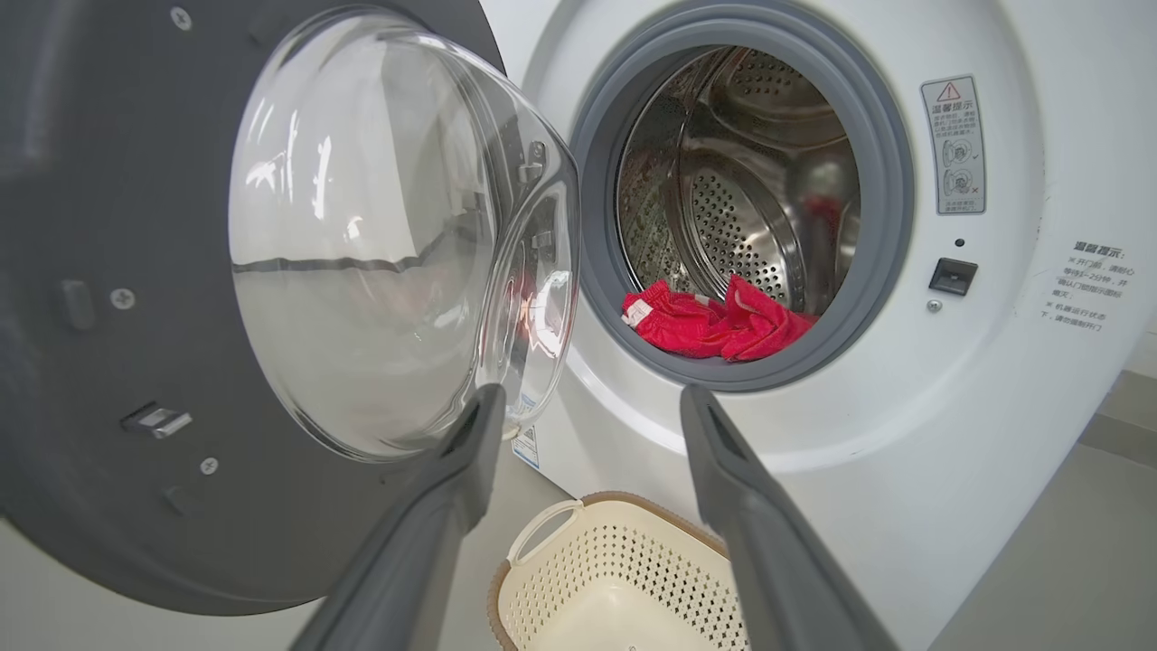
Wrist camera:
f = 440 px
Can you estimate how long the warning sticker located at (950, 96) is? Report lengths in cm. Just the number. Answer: 7.9
